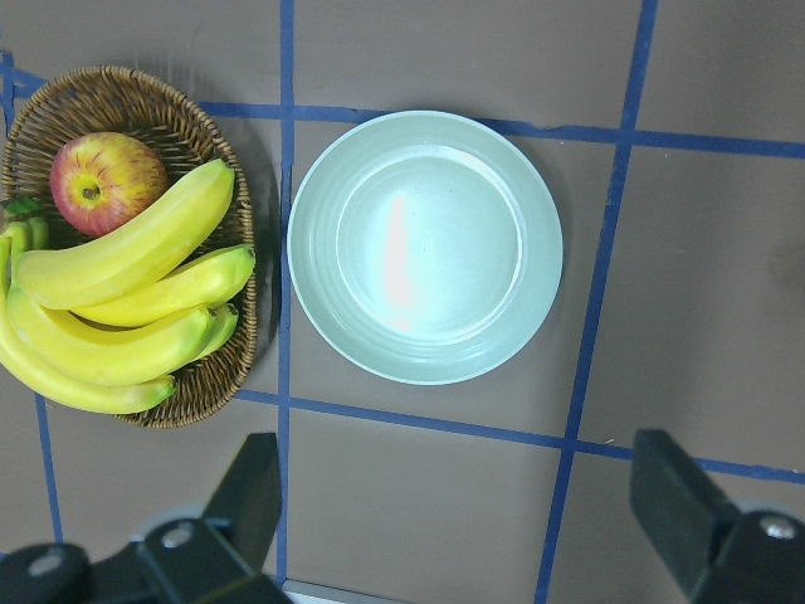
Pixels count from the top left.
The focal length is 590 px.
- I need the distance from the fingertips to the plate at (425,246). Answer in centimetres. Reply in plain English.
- Approximately 28.3 centimetres.
